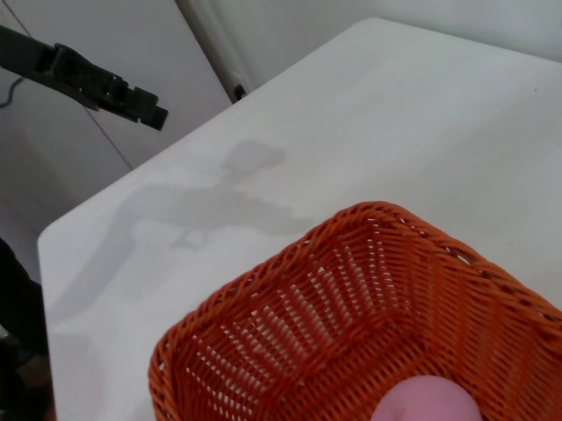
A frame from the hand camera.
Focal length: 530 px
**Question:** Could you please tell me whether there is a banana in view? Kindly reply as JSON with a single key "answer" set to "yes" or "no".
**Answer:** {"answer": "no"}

**Question:** How far off is the spot at pixel (346, 284) from whoever took this picture, in m?
**Answer:** 0.418m

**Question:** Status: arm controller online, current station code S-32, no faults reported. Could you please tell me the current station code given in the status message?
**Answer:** The current station code is S-32.

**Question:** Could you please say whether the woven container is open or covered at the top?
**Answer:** The woven container is open at the top.

**Question:** distance camera the spot at pixel (486, 49)
Answer in m.
**Answer:** 0.668m

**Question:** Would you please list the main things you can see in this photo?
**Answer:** I can see a woven basket, a rounded pink object, a white table and a black mechanical part.

